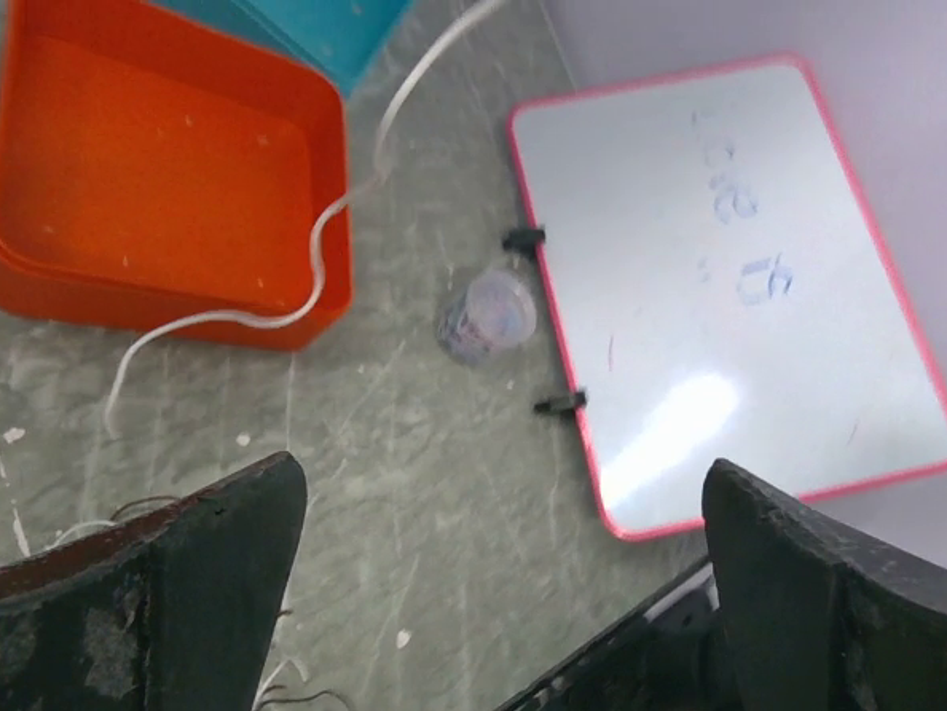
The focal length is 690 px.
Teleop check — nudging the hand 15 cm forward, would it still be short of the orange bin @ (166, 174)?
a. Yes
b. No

a.

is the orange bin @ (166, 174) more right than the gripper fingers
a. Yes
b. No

b.

